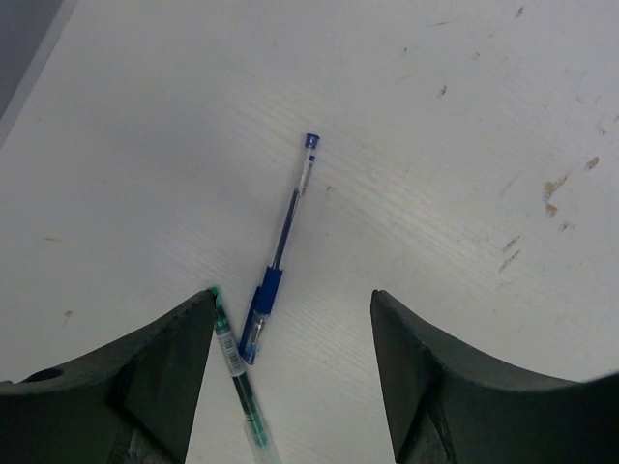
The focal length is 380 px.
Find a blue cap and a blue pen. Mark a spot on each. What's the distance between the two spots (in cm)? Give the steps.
Blue cap: at (312, 139), depth ≈ 22.2 cm
Blue pen: at (263, 300), depth ≈ 23.4 cm
Offset in the image plane ≈ 10.1 cm
Depth offset = 23.4 - 22.2 = 1.2 cm
Total distance = sqrt(offset in the image plane^2 + depth offset^2) = sqrt(10.1^2 + 1.2^2) = 10.2 cm
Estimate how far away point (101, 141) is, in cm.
22.2
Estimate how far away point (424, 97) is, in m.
0.225
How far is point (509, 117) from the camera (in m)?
0.228
